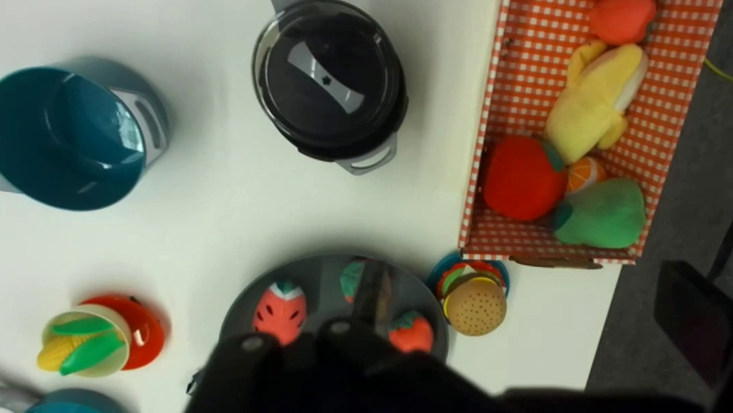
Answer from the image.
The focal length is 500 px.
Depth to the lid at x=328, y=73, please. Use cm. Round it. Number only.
37
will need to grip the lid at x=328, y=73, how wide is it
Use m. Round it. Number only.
0.11
